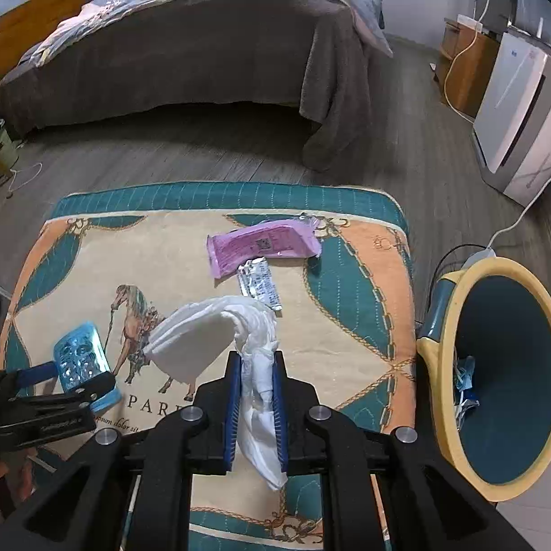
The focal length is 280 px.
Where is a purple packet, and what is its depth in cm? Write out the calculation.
Location: (282, 238)
Edges: (209, 257), (313, 234)
Size in the image = sqrt((313 - 209)^2 + (257 - 234)^2) = 107 px
Physical size: about 10.6 cm
Distance from the camera = focal length * physical size / size in the image = 280 * 10.6 / 107 = 27.7 cm
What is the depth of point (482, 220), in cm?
56.8
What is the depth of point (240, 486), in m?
0.188
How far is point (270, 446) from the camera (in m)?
0.096
